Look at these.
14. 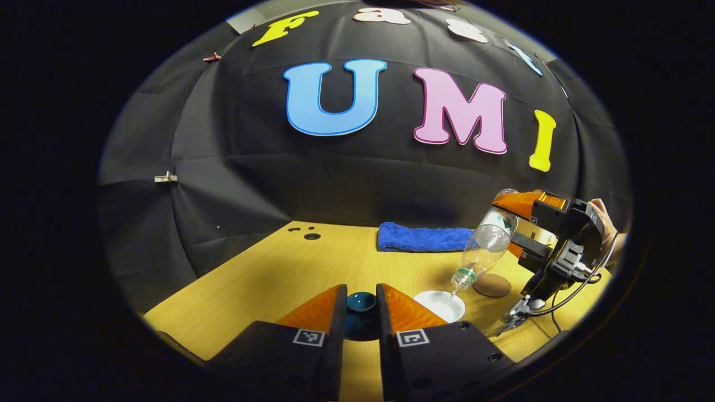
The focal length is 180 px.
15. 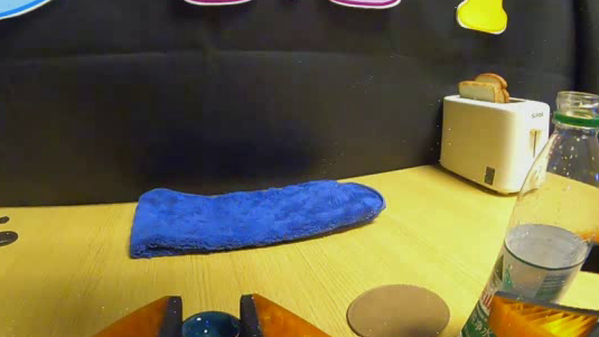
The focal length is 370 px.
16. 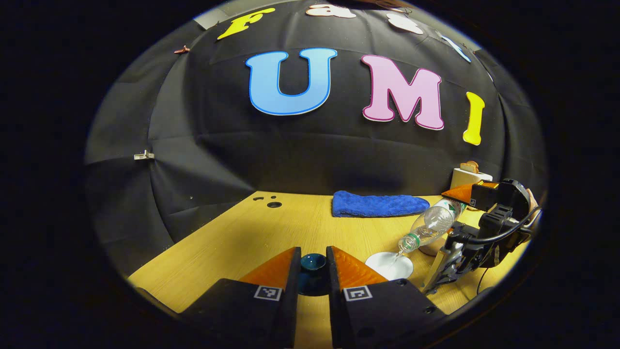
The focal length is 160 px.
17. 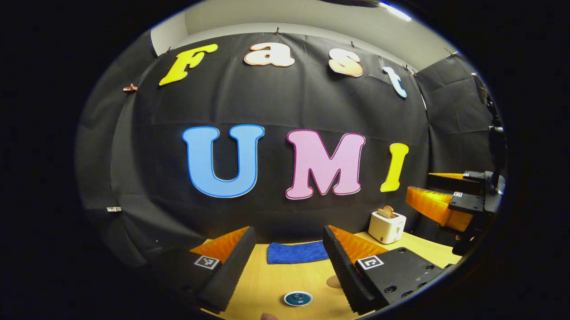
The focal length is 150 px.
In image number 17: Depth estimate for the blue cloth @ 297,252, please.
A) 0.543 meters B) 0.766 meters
A) 0.543 meters
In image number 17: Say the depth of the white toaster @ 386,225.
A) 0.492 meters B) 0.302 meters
A) 0.492 meters
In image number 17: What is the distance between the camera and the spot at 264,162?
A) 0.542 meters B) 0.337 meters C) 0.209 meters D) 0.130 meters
A) 0.542 meters
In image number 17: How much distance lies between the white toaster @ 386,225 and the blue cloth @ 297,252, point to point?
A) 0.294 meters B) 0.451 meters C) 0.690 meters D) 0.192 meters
B) 0.451 meters
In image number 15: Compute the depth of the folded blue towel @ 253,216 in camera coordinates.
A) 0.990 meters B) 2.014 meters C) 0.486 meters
C) 0.486 meters
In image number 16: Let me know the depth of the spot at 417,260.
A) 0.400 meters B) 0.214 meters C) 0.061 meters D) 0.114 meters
B) 0.214 meters
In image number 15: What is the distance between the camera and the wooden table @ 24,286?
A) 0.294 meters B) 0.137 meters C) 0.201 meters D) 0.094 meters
A) 0.294 meters
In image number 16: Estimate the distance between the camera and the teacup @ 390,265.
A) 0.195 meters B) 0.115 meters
A) 0.195 meters
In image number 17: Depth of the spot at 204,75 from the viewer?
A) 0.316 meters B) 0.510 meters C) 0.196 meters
B) 0.510 meters
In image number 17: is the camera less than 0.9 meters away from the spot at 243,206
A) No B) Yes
B) Yes
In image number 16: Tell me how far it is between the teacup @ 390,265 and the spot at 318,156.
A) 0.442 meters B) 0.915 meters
A) 0.442 meters
